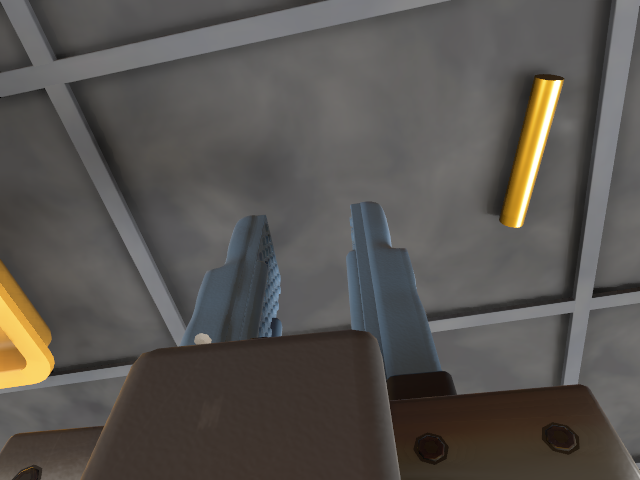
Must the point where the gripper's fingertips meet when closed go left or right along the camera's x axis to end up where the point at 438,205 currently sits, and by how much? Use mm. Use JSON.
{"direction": "right", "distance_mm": 54}

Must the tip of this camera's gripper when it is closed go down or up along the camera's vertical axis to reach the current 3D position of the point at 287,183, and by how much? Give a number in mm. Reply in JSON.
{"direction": "up", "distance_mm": 25}

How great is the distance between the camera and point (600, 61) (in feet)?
0.541

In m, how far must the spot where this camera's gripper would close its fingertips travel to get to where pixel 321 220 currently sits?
0.044

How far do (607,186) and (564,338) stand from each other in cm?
9.2

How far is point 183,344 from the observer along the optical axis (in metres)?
0.103

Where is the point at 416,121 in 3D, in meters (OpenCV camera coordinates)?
(0.038, -0.046, 0.177)

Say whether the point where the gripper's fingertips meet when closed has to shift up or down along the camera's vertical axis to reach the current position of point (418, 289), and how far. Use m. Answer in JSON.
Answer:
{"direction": "down", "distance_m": 0.023}

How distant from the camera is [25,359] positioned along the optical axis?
0.740 feet

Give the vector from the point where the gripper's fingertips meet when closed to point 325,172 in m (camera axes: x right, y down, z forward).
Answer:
(0.004, -0.029, 0.030)

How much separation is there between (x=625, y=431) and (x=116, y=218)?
0.319 meters

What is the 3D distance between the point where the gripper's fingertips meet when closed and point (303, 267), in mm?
58

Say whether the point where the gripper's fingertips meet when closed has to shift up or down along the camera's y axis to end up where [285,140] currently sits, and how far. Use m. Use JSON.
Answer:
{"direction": "up", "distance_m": 0.041}

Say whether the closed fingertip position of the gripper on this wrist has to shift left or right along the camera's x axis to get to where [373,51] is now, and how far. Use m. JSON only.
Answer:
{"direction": "right", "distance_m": 0.021}

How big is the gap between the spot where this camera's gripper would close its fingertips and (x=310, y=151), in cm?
4.5

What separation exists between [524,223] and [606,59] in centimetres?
7.1

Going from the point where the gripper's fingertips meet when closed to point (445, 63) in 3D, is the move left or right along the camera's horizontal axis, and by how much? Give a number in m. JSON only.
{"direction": "right", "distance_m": 0.048}

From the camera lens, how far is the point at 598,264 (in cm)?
21.4

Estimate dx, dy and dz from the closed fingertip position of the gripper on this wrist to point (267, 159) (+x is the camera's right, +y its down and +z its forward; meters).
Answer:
(-0.019, -0.034, 0.027)

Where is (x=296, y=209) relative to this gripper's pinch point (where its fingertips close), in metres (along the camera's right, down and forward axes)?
(-0.008, -0.014, 0.040)
